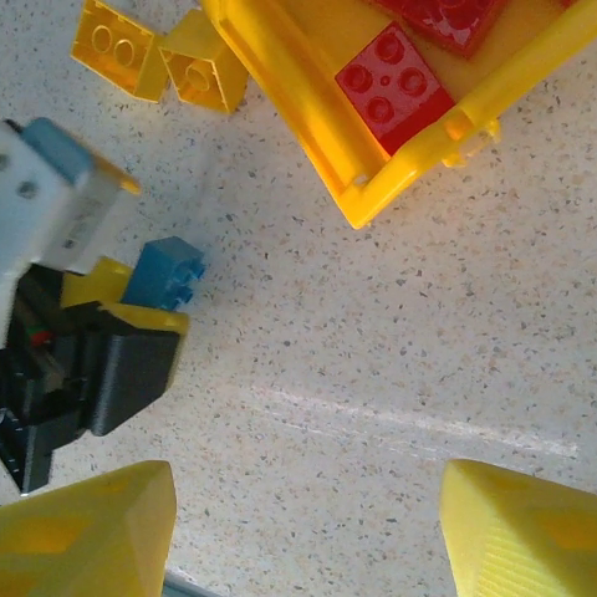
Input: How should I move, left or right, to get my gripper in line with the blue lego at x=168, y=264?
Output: I'm going with left.
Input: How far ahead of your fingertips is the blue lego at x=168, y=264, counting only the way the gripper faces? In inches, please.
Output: The blue lego at x=168, y=264: 5.9 inches.
